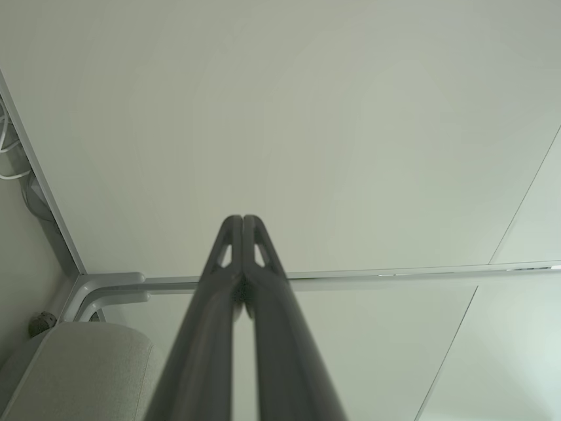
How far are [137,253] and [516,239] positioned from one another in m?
1.041

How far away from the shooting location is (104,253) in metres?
0.836

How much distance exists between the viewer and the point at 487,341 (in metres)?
1.134

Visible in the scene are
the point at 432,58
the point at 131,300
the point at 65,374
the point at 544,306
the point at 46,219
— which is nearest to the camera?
the point at 65,374

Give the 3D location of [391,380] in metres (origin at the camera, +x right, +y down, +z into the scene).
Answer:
(0.415, 0.638, 1.248)

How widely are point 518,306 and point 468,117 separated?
67.8cm

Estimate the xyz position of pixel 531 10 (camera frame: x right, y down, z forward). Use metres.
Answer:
(0.465, -0.372, 0.601)

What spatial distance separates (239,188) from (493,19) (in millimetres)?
601

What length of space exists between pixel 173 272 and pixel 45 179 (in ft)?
1.324

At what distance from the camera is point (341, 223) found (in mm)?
847

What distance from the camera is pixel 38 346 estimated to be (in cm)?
60.1

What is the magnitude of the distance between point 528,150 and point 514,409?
131.4 centimetres

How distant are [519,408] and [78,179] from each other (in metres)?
1.938

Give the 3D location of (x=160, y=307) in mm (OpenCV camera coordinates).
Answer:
(-374, 304, 980)

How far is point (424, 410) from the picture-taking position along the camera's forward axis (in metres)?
1.404

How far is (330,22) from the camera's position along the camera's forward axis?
0.581 meters

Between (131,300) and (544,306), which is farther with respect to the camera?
(544,306)

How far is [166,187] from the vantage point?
738 millimetres

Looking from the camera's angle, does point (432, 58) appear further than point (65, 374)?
Yes

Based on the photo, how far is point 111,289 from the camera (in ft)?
3.030

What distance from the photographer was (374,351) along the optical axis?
1.131 m

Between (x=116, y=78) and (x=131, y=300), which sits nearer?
(x=116, y=78)

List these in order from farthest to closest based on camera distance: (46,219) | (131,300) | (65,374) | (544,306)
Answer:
1. (544,306)
2. (131,300)
3. (46,219)
4. (65,374)
